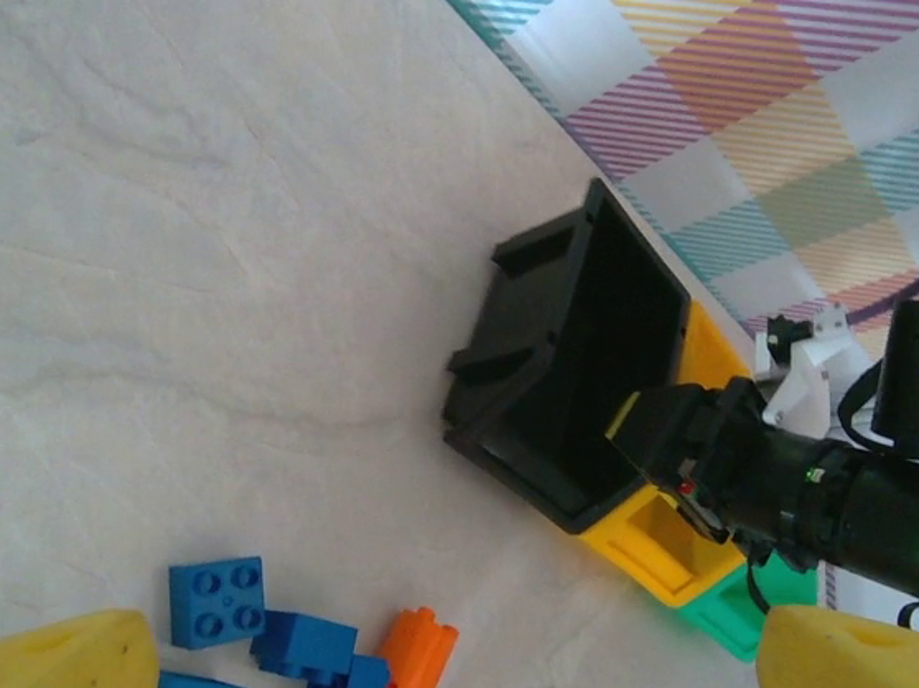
Operator: If you numbered the orange lego at (415, 659) and the blue lego at (216, 599) from right to left, which would get number 1: the blue lego at (216, 599) or the orange lego at (415, 659)?
Robot: the orange lego
Operator: After a horizontal mirror of the image, is the blue lego at (216, 599) found to the left or right of the orange lego at (415, 659)?
Robot: right
